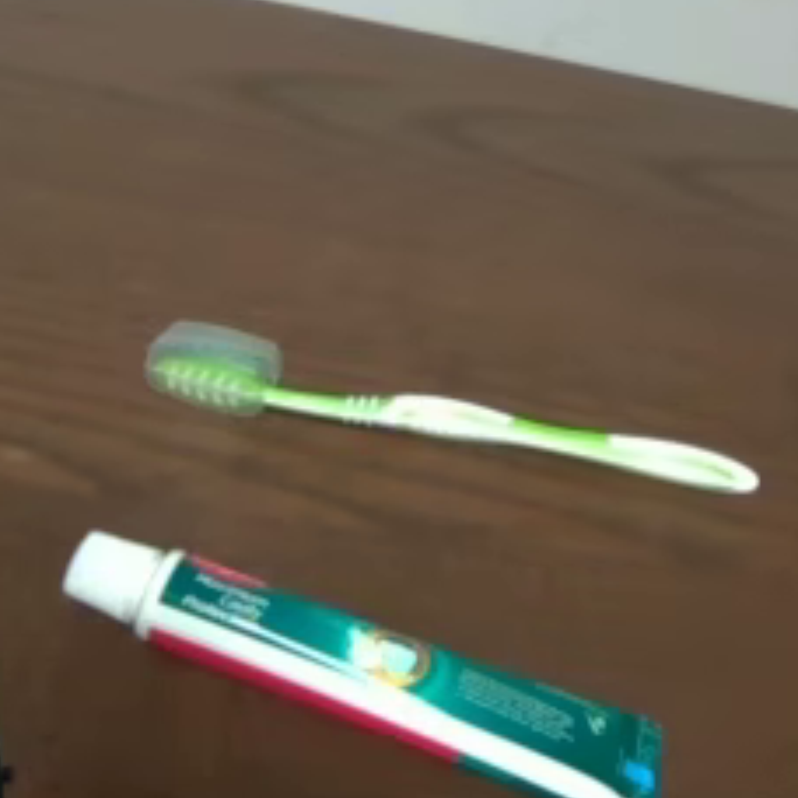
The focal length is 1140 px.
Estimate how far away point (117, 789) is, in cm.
23.8
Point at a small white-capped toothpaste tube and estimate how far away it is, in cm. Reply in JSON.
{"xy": [512, 726], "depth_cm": 25.8}
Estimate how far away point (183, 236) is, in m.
0.40
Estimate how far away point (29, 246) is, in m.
0.38
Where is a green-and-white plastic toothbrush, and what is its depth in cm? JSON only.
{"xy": [215, 365], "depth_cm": 33.3}
